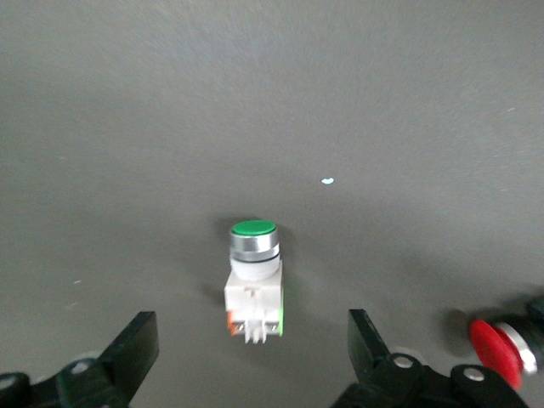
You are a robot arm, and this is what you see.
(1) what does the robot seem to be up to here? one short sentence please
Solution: it looks like the gripper is lining up to pick up a small push button part from a grey surface.
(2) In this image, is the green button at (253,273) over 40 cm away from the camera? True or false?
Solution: false
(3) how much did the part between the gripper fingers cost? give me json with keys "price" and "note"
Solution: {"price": null, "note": "can't tell the price from a photo"}
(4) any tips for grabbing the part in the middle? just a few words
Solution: grip the sides gently, avoid the pins
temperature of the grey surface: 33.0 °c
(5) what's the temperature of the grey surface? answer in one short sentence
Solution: the grey surface is at 33.0 °c.
